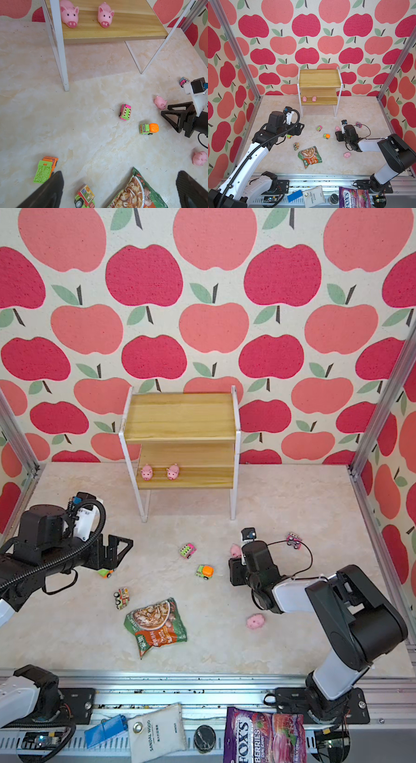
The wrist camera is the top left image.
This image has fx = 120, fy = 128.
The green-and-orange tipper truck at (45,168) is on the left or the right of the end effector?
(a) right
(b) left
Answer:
b
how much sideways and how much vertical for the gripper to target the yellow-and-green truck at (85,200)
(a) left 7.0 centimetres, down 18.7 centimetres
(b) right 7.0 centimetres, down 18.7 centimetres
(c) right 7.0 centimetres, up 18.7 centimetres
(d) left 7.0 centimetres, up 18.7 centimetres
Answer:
a
